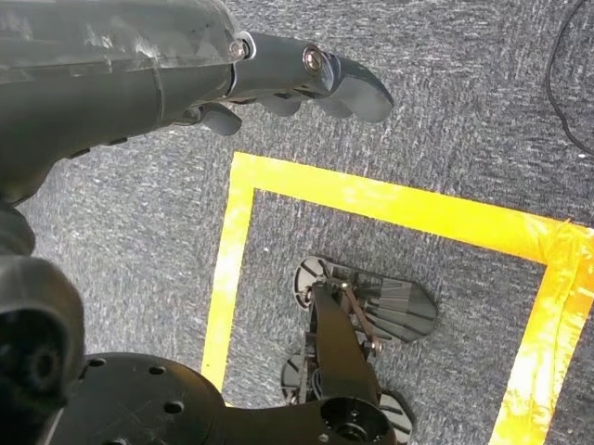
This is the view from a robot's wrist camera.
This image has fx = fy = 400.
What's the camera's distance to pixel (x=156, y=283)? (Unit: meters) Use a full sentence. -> The distance from the camera to pixel (x=156, y=283) is 0.86 meters.
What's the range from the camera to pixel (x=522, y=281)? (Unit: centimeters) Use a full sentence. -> The z-distance from the camera to pixel (x=522, y=281) is 52 centimeters.
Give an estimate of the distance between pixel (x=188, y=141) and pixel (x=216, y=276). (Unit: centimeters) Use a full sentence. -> In the real scene, pixel (x=188, y=141) and pixel (x=216, y=276) are separated by 27 centimeters, point to point.
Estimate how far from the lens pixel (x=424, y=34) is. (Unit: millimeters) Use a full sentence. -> Pixel (x=424, y=34) is at a depth of 553 millimeters.
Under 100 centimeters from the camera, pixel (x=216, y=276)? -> Yes.
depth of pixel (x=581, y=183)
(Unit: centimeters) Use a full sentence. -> The camera is separated from pixel (x=581, y=183) by 48 centimeters.
